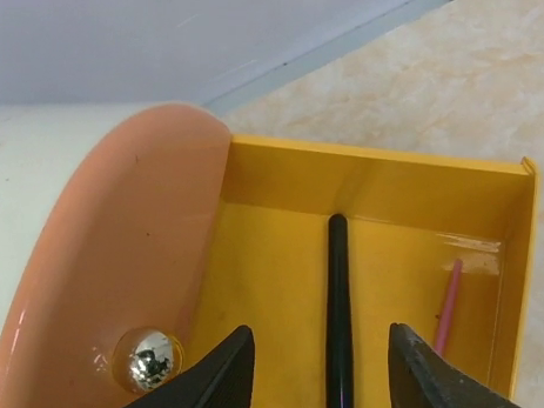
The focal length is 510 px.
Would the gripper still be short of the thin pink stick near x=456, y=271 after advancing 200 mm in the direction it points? No.
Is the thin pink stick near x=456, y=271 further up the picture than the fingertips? Yes.
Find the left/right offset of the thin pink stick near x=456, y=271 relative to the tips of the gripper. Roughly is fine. Right 70 mm.
